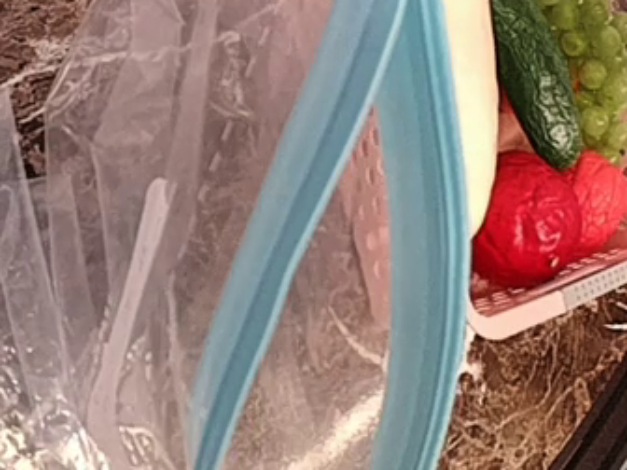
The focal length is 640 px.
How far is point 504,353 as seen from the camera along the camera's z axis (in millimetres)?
379

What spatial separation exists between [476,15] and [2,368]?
10.28 inches

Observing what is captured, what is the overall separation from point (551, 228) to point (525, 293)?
0.04m

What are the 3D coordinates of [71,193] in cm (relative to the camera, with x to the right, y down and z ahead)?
(-11.1, -1.9, 28.0)

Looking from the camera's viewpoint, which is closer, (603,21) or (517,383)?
(603,21)

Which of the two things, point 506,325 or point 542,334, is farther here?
point 542,334

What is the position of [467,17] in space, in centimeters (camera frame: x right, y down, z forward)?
(7.1, -9.4, 26.9)

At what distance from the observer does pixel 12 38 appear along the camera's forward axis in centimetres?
28.3

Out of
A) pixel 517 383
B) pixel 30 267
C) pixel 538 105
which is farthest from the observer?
pixel 517 383

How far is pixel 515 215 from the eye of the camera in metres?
0.31

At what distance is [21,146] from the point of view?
275mm

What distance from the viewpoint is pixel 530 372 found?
1.268 ft

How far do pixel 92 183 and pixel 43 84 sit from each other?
56mm

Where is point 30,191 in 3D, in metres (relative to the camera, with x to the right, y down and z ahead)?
(-0.128, -0.019, 0.270)

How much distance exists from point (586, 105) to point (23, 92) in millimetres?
325

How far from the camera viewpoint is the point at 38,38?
28.9 cm

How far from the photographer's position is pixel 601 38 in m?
0.35

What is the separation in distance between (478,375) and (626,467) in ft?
0.54

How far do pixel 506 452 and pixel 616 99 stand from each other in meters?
0.22

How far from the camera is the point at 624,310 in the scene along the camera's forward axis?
444mm

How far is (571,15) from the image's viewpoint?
352mm

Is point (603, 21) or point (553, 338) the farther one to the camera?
point (553, 338)

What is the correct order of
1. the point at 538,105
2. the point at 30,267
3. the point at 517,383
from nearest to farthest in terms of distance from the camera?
the point at 30,267 → the point at 538,105 → the point at 517,383
